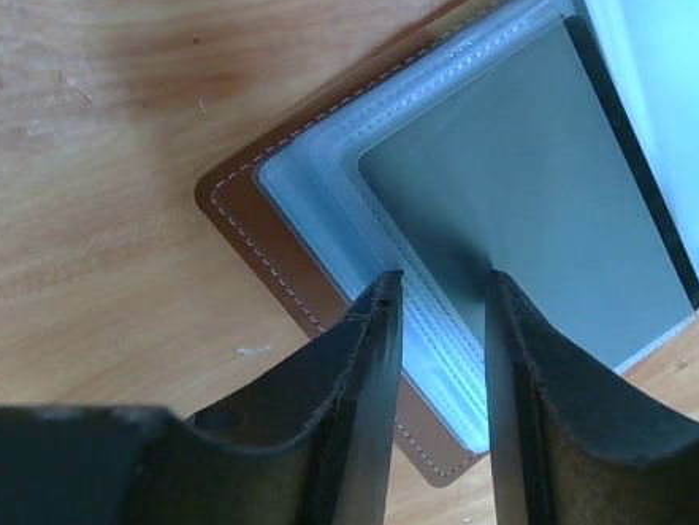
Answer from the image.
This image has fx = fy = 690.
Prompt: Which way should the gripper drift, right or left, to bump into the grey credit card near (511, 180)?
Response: right

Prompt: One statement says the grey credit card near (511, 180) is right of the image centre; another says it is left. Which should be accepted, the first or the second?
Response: the first

